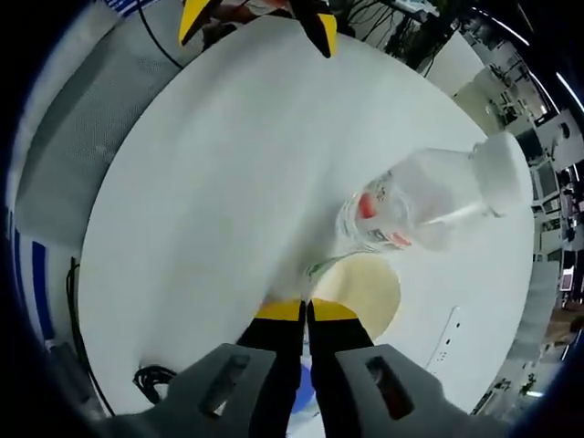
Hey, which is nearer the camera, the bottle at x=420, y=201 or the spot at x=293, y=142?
the bottle at x=420, y=201
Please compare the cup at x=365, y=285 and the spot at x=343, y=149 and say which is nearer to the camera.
the cup at x=365, y=285
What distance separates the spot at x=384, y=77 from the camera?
about 269 millimetres
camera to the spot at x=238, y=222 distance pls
about 188 millimetres
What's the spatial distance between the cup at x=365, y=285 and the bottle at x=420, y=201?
about 62 millimetres
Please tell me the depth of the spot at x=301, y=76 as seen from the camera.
about 238 millimetres
